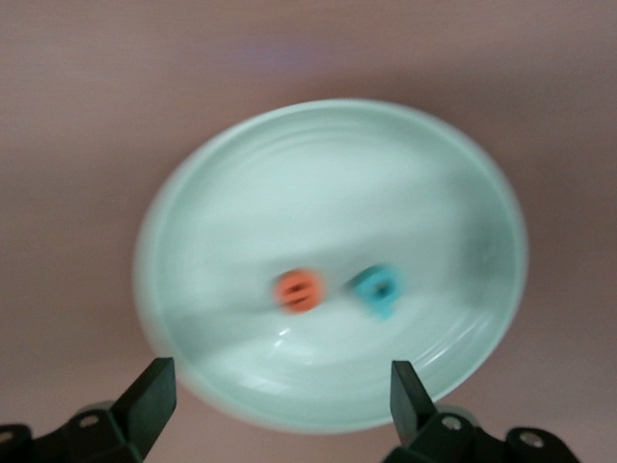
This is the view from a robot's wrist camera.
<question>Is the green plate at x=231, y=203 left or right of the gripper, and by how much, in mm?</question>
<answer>Left 30 mm.</answer>
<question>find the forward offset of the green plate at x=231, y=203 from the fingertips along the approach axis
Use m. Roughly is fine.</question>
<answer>0.04 m.</answer>
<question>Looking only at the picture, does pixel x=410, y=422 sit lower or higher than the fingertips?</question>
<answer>Lower.</answer>
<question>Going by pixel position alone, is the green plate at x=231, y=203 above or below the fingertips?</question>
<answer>Above.</answer>
